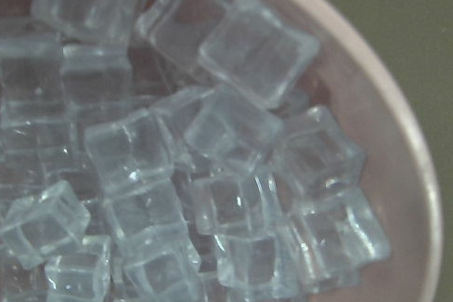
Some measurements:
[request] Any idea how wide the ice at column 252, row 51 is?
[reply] 1.1in
